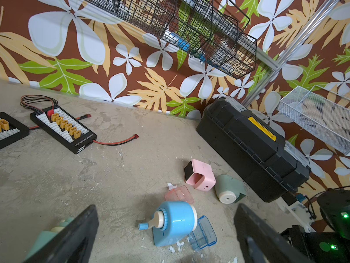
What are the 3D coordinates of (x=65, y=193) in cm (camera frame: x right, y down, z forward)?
(-21.4, 11.3, 28.0)

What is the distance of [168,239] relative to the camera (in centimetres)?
27.9

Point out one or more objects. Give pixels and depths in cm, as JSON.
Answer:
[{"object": "blue sharpener", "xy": [174, 221], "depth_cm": 26.4}]

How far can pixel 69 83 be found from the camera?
480mm

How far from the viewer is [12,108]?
34.0 centimetres

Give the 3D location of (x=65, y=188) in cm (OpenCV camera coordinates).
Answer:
(-21.9, 10.7, 28.4)

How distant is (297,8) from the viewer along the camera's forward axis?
61.7 centimetres

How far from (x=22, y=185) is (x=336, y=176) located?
958mm

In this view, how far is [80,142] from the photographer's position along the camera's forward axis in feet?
1.143

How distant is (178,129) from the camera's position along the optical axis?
2.108 feet

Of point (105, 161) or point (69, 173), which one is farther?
point (105, 161)

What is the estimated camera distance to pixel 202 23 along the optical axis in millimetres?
500

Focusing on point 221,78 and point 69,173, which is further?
point 221,78

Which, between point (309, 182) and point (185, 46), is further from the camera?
point (309, 182)

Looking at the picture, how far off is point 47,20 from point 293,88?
97.6 cm

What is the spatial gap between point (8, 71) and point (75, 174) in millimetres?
372

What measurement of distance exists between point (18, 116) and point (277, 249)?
0.504 metres

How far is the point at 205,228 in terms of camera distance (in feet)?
1.251
